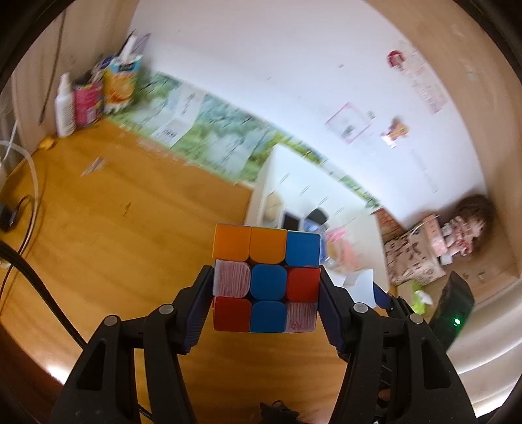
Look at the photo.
The real width of the puzzle cube is roughly 1.7 cm.
Looking through the camera, the green printed mat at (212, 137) is about 42.4 cm away.
Measured from the camera, the closer of the puzzle cube and the wooden table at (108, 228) is the puzzle cube.
Looking through the camera, the patterned bag is about 44.8 cm away.
